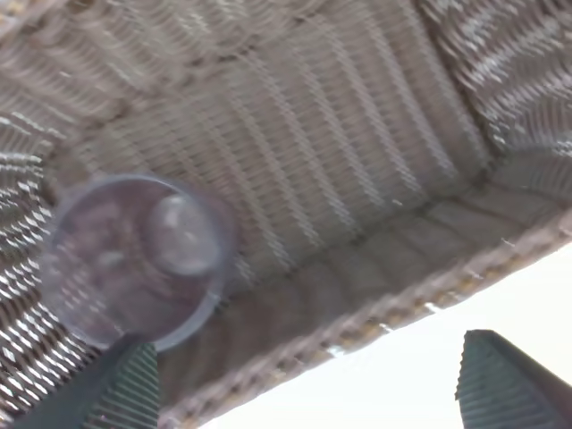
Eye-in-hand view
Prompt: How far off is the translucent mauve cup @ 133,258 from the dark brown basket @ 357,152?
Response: 13.7 cm.

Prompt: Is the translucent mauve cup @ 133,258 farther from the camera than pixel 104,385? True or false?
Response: True.

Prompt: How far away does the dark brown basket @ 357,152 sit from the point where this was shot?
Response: 30.3 cm.

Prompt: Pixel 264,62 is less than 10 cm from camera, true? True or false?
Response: False.

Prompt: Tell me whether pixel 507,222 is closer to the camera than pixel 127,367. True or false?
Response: False.

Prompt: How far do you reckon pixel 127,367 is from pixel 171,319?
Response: 18.2 cm.

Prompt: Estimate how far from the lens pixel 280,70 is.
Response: 30.1 cm.

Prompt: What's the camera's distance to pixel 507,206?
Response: 25.8 cm.

